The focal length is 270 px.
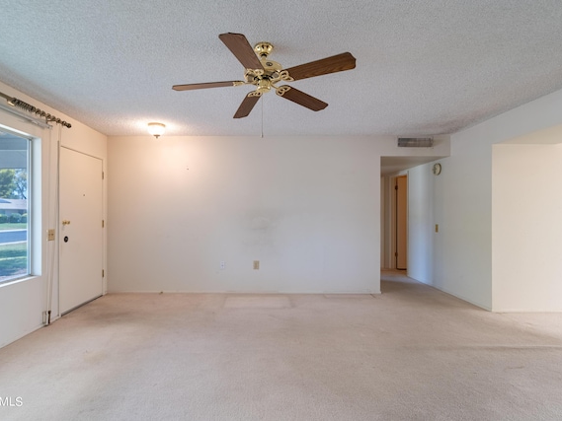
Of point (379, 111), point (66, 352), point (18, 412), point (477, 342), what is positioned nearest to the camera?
point (18, 412)

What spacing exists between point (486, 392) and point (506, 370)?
0.46 m

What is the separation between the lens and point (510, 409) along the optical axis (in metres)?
1.77

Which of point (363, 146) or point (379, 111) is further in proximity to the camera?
point (363, 146)

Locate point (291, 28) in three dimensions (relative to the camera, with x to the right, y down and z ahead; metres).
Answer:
(0.06, -1.15, 1.71)

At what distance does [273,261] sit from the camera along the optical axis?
13.8 feet

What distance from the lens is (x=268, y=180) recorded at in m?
4.22

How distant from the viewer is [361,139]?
4277 mm

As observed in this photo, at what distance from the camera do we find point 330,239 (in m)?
4.26

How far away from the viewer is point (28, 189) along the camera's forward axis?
8.91 feet

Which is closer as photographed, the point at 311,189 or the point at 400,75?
the point at 400,75

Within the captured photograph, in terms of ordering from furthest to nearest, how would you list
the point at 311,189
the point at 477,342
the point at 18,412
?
1. the point at 311,189
2. the point at 477,342
3. the point at 18,412

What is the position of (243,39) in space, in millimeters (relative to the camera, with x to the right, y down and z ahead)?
(-196, -877, 1375)

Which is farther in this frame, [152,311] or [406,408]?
[152,311]

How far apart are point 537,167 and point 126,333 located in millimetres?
5194

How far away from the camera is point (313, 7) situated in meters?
1.55

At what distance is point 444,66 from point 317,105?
1.06 m

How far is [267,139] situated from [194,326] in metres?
2.81

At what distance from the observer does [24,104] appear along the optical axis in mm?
2448

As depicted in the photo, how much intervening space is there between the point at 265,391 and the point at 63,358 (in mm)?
1738

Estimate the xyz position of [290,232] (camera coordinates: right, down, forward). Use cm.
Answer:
(14, 34, 424)

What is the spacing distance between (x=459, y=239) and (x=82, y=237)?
5.28m

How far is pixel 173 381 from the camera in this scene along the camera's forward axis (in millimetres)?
1914
